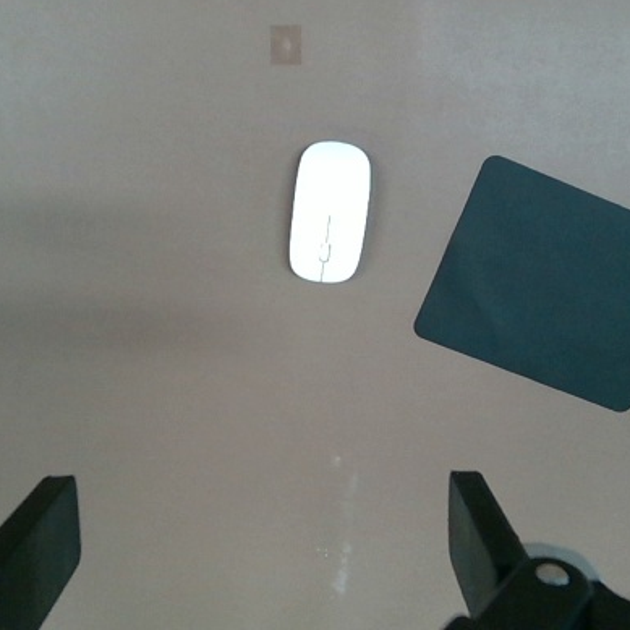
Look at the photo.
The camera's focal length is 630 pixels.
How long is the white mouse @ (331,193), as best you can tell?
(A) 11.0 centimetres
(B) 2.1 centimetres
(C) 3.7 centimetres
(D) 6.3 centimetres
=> (A)
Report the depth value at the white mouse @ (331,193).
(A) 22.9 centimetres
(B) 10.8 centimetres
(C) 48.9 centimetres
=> (C)
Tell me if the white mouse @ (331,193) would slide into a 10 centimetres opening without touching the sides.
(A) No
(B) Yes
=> (B)
